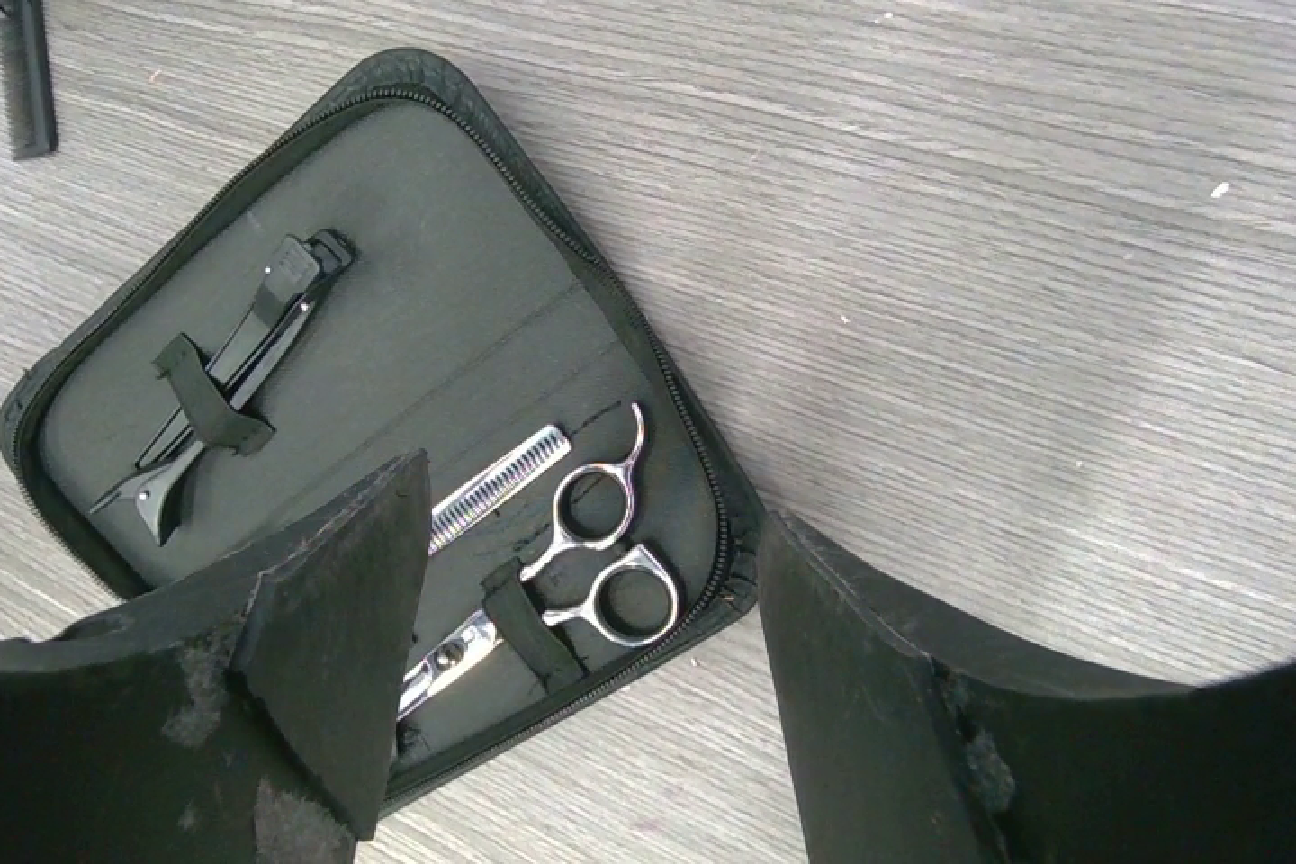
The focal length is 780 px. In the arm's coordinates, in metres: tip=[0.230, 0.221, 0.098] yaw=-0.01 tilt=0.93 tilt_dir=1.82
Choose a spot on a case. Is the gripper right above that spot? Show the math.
Case: at (474, 341)
Spot straight below the gripper: (677, 495)
Error right in the picture ~ -0.063 m
Error up in the picture ~ 0.046 m
Picture right, in the arm's axes = (cos(yaw), sin(yaw)) = (cos(-0.01), sin(-0.01)) = (1.000, -0.010)
Picture up, in the arm's axes = (-sin(yaw), cos(yaw)) = (0.010, 1.000)
Move = error right * picture right + error up * picture up = -0.063 * (1.000, -0.010) + 0.046 * (0.010, 1.000) = (-0.063, 0.047) m
Target = tip + move = (0.230, 0.221) + (-0.063, 0.047) = (0.167, 0.268) m
Distance to move = sqrt((-0.063)**2 + 0.047**2) = 0.079 m
Lined up (within 0.02 m)? 0.079 >= 0.02, so no
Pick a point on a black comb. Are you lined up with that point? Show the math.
Black comb: at (24, 40)
Spot straight below the gripper: (677, 495)
Error right in the picture ~ -0.261 m
Error up in the picture ~ 0.173 m
Picture right, in the arm's axes = (cos(yaw), sin(yaw)) = (cos(-0.01), sin(-0.01)) = (1.000, -0.010)
Picture up, in the arm's axes = (-sin(yaw), cos(yaw)) = (0.010, 1.000)
Move = error right * picture right + error up * picture up = -0.261 * (1.000, -0.010) + 0.173 * (0.010, 1.000) = (-0.259, 0.176) m
Target = tip + move = (0.230, 0.221) + (-0.259, 0.176) = (-0.029, 0.397) m
Distance to move = sqrt((-0.259)**2 + 0.176**2) = 0.313 m
Lined up (within 0.02 m)? 0.313 >= 0.02, so no
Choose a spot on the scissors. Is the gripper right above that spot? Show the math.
Scissors: at (474, 639)
Spot straight below the gripper: (677, 495)
Error right in the picture ~ -0.067 m
Error up in the picture ~ -0.048 m
Picture right, in the arm's axes = (cos(yaw), sin(yaw)) = (cos(-0.01), sin(-0.01)) = (1.000, -0.010)
Picture up, in the arm's axes = (-sin(yaw), cos(yaw)) = (0.010, 1.000)
Move = error right * picture right + error up * picture up = -0.067 * (1.000, -0.010) + (-0.048) * (0.010, 1.000) = (-0.067, -0.047) m
Target = tip + move = (0.230, 0.221) + (-0.067, -0.047) = (0.163, 0.174) m
Distance to move = sqrt((-0.067)**2 + (-0.047)**2) = 0.082 m
Lined up (within 0.02 m)? 0.082 >= 0.02, so no
